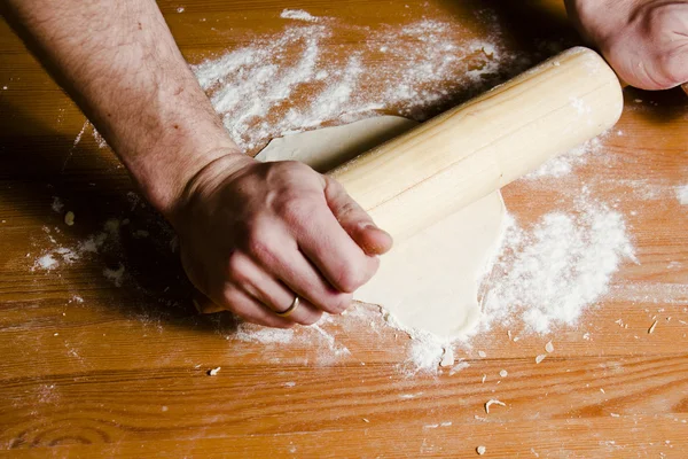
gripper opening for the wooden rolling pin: 1.9 in
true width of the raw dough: 5.4 in
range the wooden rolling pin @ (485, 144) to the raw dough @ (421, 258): 2.9 in
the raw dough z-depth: 21.4 in
